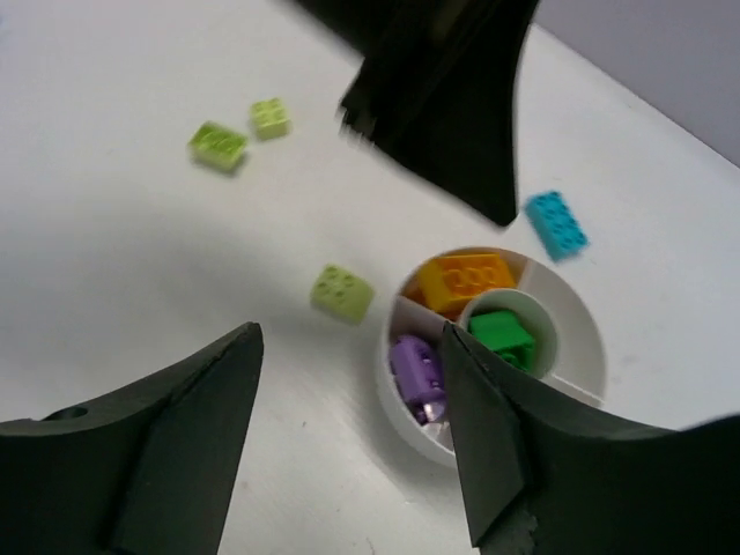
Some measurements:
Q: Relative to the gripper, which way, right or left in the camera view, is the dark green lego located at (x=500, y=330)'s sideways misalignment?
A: Right
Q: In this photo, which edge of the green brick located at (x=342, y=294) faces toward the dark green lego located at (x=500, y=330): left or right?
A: Right
